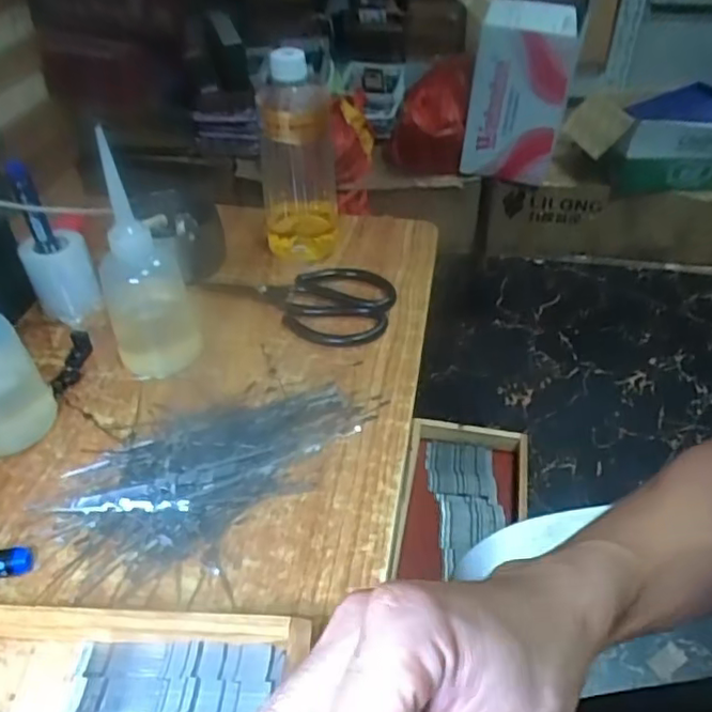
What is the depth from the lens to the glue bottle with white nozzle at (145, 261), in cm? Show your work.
Opposite edges: (97, 124), (166, 377)
True size across the line of sight ≈ 19.5 cm
Size in the image = sqrt((166 - 97)^2 + (377 - 124)^2) = 262 px
Focal length ≈ 640 px
Distance = focal length * true size / size in the image = 640 * 19.5 / 262 = 47.6 cm
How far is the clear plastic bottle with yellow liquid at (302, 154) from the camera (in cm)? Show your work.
Opposite edges: (288, 46), (305, 261)
True size across the line of sight ≈ 19.7 cm
Size in the image = sqrt((305 - 288)^2 + (261 - 46)^2) = 216 px
Distance = focal length * true size / size in the image = 640 * 19.7 / 216 = 58.4 cm
